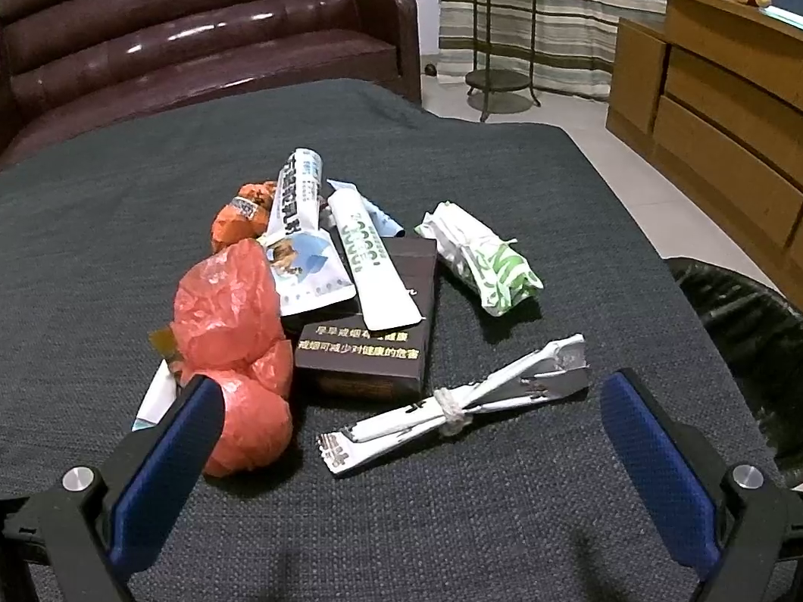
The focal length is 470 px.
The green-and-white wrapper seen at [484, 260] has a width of 2.8 centimeters.
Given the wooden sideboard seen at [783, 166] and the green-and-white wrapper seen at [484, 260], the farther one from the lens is the wooden sideboard.
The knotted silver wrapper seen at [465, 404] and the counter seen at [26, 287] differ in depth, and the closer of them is the knotted silver wrapper.
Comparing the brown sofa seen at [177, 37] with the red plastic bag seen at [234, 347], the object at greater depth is the brown sofa.
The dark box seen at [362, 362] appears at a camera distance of 17.0 centimeters.
